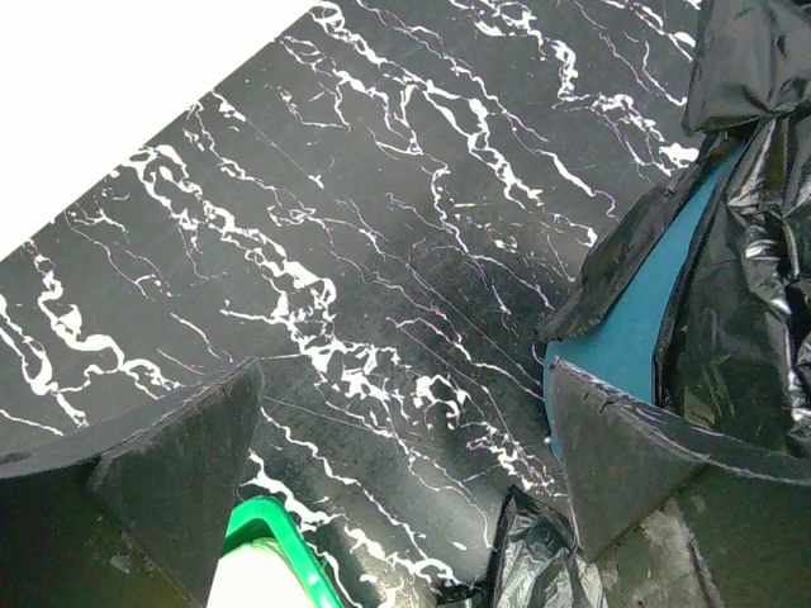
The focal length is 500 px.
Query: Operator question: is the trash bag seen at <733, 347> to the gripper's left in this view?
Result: No.
